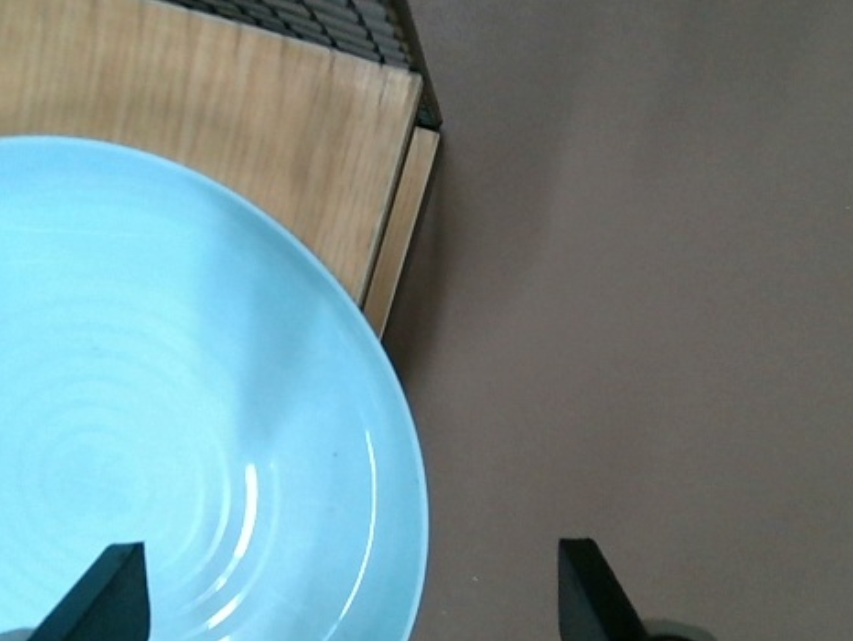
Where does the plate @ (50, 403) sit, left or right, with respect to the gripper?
Left, judging by the image.

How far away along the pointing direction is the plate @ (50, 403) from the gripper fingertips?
2.7 centimetres along the approach axis.

